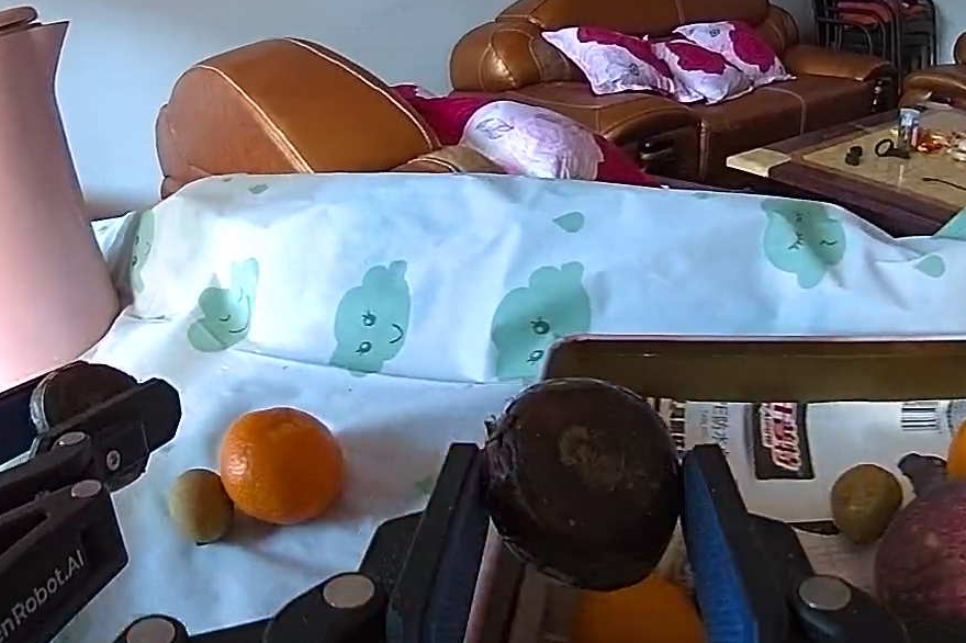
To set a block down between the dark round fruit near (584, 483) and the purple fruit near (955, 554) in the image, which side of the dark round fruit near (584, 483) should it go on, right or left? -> Right.
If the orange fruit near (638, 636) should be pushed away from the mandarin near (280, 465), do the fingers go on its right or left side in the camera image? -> Left.
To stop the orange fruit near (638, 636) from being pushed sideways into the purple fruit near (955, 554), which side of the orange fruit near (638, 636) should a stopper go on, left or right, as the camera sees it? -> Right.
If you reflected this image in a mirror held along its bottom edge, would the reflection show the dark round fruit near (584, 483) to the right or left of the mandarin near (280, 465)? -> Right.
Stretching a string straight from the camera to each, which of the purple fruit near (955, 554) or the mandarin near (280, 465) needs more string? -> The mandarin.
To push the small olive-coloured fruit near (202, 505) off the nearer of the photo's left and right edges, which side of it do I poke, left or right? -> Right.
